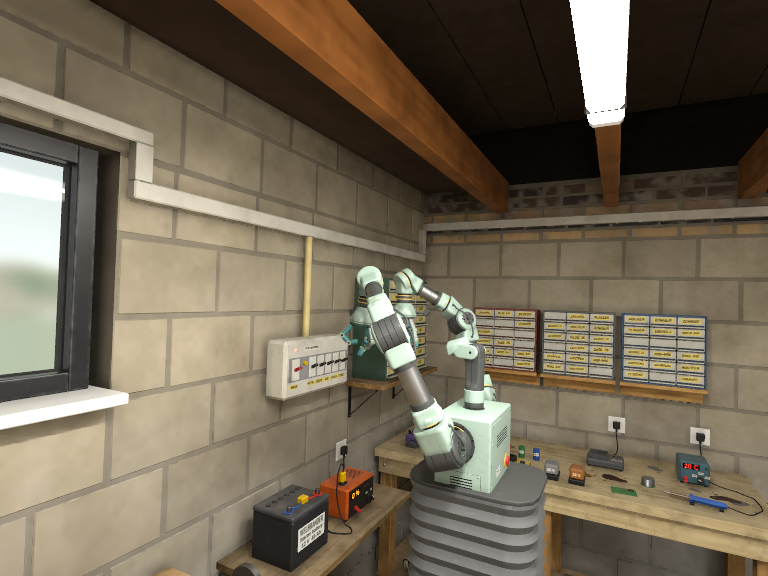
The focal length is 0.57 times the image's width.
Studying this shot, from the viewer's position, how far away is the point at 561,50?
1.906 metres

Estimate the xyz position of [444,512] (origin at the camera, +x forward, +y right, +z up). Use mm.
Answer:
(1310, 177, -658)

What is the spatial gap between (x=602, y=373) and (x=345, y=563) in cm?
165.1

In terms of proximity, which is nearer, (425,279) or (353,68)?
(353,68)

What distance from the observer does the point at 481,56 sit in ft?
6.469

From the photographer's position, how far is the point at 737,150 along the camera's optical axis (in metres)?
2.271

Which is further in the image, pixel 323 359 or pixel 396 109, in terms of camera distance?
pixel 323 359

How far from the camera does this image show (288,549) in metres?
1.457

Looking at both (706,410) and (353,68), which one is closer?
(353,68)

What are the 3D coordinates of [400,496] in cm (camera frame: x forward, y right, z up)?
(203.7, 7.5, -95.0)

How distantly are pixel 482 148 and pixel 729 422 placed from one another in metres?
2.026

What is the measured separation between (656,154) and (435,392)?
1.903 metres

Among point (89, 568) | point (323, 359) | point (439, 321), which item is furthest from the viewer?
point (439, 321)

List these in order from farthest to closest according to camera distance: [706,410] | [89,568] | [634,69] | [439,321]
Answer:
[439,321]
[706,410]
[634,69]
[89,568]

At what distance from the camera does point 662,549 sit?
2.363 metres

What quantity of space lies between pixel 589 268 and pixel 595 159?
629mm

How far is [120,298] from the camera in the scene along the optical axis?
1195mm

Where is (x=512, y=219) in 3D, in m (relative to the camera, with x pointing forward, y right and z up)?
(2.748, 0.790, 0.421)

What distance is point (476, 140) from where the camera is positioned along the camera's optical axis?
290.2 cm

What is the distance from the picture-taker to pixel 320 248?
1.996 meters

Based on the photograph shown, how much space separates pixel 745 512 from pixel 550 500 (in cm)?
74.2

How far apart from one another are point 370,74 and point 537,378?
2.059m

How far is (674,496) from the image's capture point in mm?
1940
